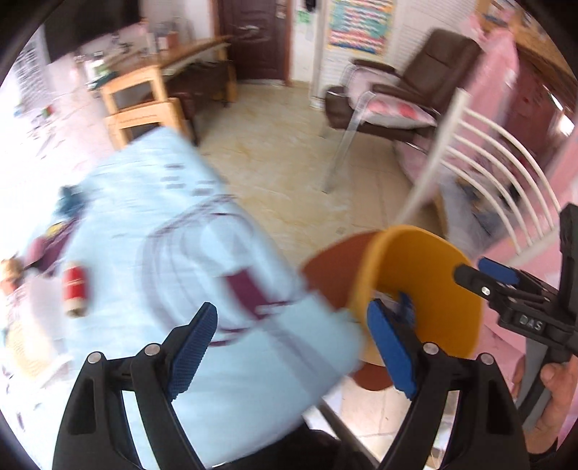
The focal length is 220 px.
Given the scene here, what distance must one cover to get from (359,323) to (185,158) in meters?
0.285

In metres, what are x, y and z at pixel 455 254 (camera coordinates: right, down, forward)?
(0.281, 0.014, 0.302)

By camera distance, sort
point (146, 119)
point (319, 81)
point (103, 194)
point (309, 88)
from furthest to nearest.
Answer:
point (309, 88), point (319, 81), point (146, 119), point (103, 194)

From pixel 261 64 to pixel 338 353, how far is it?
9.049 ft

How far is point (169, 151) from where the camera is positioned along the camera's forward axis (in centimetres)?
22.9

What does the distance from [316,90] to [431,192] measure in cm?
139.0

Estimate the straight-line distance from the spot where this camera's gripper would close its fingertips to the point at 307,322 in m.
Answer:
0.022

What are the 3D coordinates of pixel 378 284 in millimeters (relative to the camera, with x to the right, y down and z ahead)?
(191, 82, 449)

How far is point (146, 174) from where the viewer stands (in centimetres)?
20.9

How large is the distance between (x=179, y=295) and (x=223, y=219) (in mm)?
73

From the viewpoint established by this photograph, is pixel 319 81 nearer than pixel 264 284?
No

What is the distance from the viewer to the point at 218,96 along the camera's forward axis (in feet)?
5.775

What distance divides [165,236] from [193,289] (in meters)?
0.059

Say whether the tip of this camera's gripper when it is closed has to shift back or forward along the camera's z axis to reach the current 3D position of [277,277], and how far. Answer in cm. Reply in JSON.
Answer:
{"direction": "forward", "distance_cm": 2.7}

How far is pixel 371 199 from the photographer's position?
3.928ft

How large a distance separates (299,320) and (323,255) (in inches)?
15.94

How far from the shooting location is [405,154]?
3.987ft

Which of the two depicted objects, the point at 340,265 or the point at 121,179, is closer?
the point at 121,179

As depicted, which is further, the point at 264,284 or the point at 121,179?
the point at 121,179

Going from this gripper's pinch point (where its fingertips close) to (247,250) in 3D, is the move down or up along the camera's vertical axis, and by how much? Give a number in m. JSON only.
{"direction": "up", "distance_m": 0.032}

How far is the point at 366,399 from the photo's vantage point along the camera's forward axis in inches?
27.59

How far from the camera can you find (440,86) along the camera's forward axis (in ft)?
2.049

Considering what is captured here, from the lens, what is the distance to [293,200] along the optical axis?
1162 millimetres

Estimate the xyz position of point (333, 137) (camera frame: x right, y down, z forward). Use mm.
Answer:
(324, -808, 1500)

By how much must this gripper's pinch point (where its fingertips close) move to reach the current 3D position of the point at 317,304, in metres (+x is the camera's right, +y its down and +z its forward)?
(0.019, 0.005, 0.018)

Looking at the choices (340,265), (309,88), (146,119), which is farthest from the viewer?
(309,88)

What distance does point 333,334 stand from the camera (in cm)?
13.8
